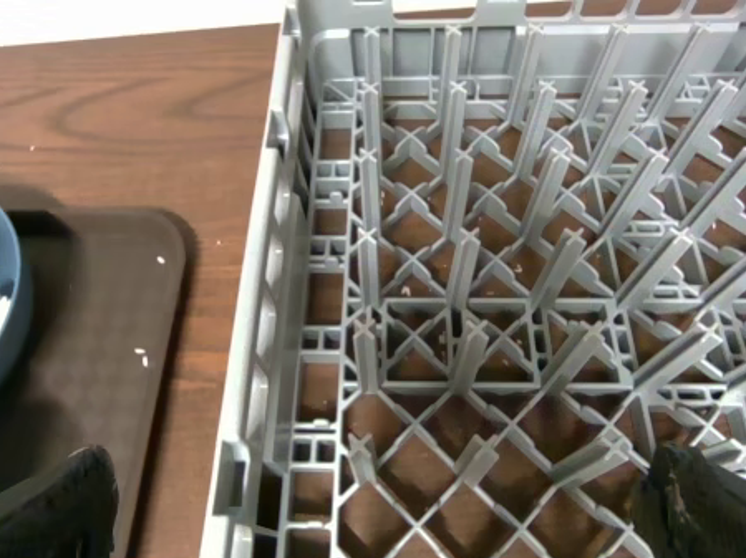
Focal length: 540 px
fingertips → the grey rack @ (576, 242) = 21 cm.
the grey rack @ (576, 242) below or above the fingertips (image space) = Above.
